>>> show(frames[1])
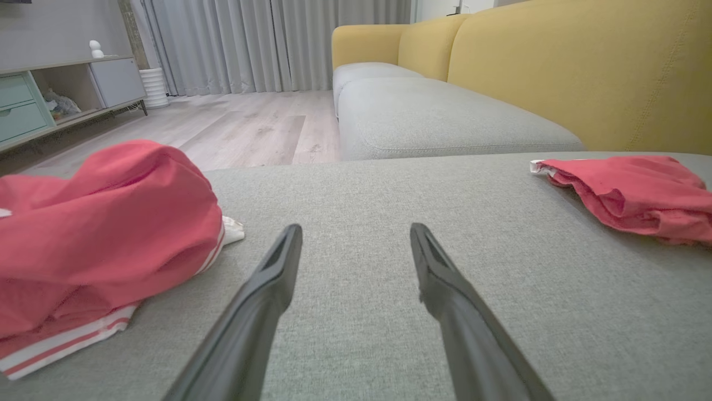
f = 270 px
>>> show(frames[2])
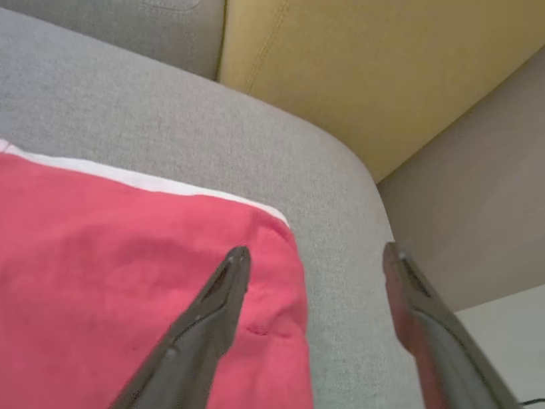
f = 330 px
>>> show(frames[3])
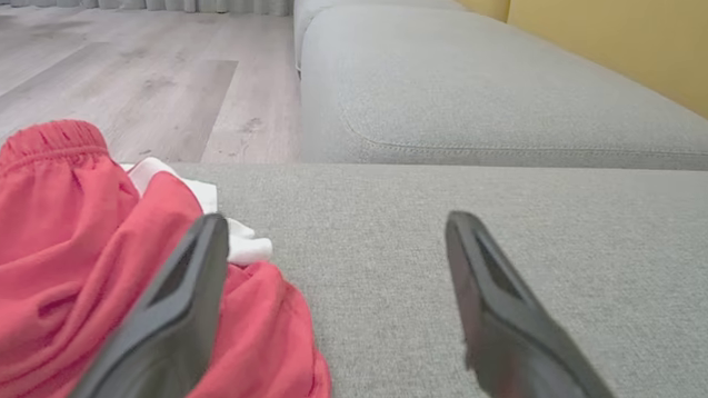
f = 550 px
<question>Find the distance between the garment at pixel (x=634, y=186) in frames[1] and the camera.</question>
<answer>around 22.1 centimeters</answer>
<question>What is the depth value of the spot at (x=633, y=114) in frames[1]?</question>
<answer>around 56.8 centimeters</answer>
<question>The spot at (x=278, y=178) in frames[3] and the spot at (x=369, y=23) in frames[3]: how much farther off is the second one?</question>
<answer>around 78.7 centimeters</answer>
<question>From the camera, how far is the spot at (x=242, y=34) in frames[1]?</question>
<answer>around 306.6 centimeters</answer>
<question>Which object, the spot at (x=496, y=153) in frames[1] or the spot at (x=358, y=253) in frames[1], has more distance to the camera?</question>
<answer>the spot at (x=496, y=153) in frames[1]</answer>
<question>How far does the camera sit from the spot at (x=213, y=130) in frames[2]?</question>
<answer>around 28.1 centimeters</answer>
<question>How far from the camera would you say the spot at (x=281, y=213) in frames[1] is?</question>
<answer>around 28.2 centimeters</answer>
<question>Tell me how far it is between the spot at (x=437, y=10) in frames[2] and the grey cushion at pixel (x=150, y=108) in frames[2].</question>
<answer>around 27.3 centimeters</answer>
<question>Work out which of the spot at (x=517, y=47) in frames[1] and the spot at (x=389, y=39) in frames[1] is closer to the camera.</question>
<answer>the spot at (x=517, y=47) in frames[1]</answer>
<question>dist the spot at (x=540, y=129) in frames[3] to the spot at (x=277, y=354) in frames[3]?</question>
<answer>around 53.9 centimeters</answer>
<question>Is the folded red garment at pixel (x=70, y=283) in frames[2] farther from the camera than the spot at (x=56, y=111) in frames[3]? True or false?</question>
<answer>false</answer>
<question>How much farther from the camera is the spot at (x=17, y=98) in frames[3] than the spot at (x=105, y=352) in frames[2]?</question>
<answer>158.0 centimeters</answer>
